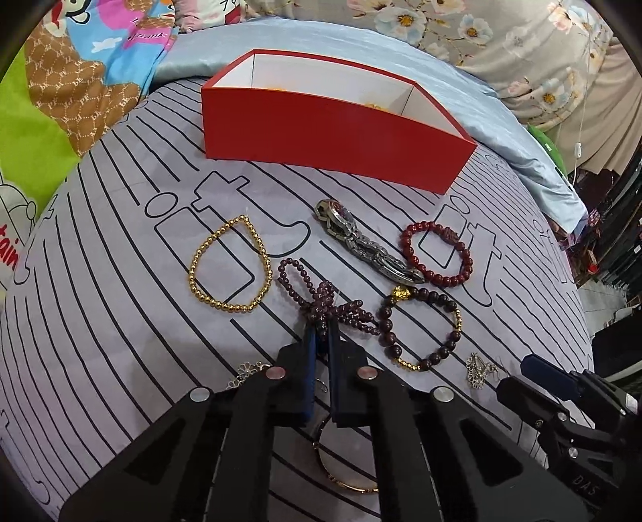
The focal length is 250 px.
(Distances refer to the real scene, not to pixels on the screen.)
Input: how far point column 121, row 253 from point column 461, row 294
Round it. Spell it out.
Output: Twenty-four centimetres.
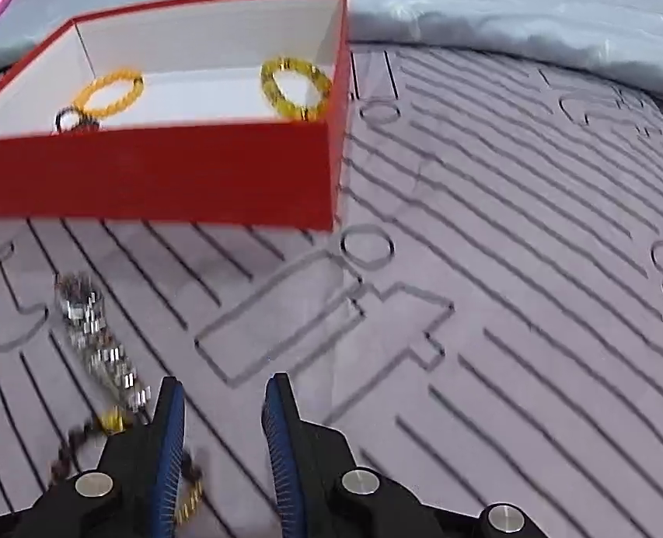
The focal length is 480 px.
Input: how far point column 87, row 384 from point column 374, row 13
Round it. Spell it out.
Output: Thirty-four centimetres.
